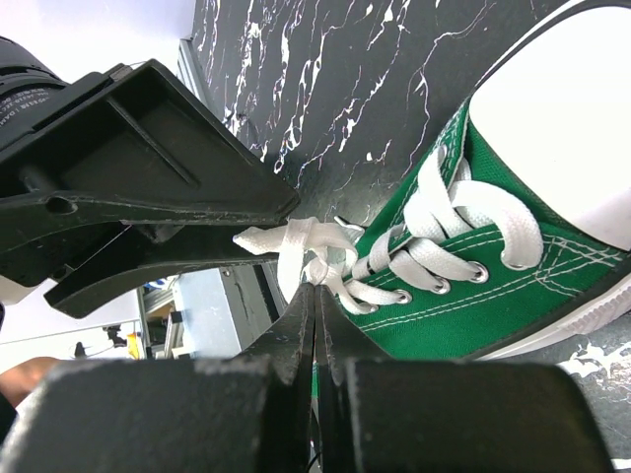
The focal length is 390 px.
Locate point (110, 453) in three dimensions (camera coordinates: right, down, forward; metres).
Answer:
(-0.016, 0.017, 0.030)

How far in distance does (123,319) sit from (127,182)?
2.524 meters

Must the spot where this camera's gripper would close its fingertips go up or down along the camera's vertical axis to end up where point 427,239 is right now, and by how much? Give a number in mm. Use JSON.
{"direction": "up", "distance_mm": 20}

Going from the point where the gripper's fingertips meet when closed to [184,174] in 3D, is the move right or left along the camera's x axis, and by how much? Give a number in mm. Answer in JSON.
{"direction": "left", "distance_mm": 48}

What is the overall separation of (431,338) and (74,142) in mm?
163

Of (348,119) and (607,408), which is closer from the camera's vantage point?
(607,408)

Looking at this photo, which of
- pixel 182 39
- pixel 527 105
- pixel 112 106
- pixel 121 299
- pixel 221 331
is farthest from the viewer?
pixel 121 299

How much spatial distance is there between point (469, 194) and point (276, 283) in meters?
0.305

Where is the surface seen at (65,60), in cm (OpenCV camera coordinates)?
(-43.6, -30.9, 65.5)

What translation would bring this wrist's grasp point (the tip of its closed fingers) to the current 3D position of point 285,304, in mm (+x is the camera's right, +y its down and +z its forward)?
(-33, 46, 245)

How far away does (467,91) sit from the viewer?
183 millimetres

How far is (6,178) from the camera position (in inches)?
5.15

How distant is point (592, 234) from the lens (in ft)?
0.358

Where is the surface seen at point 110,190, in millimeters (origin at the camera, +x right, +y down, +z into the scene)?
(-77, -18, 141)

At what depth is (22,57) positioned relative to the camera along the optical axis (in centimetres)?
19.3

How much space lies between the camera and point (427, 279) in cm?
14.9

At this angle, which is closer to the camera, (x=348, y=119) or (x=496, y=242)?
(x=496, y=242)

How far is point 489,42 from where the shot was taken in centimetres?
17.0

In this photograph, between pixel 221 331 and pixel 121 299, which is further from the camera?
pixel 121 299

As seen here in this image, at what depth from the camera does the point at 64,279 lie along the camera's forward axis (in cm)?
17.7

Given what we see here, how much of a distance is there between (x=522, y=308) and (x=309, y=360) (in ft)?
0.312

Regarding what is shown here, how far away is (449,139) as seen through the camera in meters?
0.143

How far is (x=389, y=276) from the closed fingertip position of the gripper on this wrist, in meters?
0.032

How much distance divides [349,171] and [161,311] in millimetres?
2746

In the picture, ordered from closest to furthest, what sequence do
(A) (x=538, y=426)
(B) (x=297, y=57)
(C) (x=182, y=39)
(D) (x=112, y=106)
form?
(A) (x=538, y=426) < (D) (x=112, y=106) < (B) (x=297, y=57) < (C) (x=182, y=39)

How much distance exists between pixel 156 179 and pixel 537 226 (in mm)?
130

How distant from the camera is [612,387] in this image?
0.141m
